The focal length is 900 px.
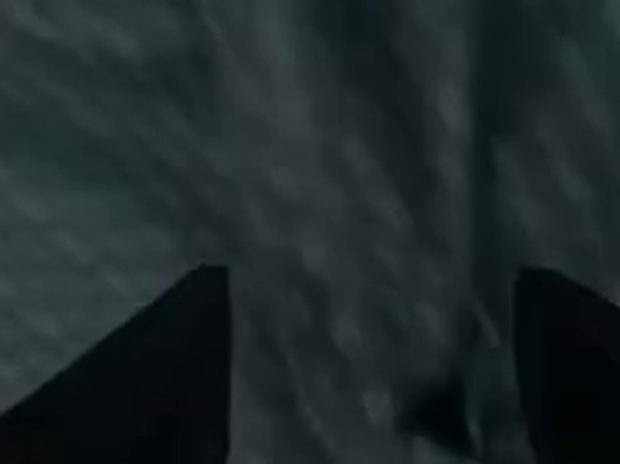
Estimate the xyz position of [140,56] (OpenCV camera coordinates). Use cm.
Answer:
(-3.2, -3.3, 16.5)

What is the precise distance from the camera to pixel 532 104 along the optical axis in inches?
6.10

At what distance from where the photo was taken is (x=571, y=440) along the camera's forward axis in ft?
0.30

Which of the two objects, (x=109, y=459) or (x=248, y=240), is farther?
(x=248, y=240)

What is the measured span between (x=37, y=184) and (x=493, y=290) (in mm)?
88

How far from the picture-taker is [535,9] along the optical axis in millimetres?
150

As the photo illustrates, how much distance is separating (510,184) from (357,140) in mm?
28

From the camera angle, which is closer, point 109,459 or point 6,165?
point 109,459

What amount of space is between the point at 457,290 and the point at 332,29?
52 millimetres

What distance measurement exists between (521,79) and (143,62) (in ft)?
0.23

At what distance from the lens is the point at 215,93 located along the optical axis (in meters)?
0.16

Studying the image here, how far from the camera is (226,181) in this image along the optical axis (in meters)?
0.17

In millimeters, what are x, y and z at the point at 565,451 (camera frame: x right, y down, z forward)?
(26, 22, 94)

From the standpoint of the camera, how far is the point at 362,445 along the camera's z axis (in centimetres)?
17.9

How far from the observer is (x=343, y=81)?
157 mm

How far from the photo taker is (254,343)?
175mm

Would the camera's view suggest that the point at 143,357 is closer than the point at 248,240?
Yes

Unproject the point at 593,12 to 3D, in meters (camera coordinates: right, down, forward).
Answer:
(0.047, -0.037, 0.149)

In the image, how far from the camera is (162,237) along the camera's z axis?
0.569ft

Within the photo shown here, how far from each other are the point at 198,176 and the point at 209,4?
3.2 cm
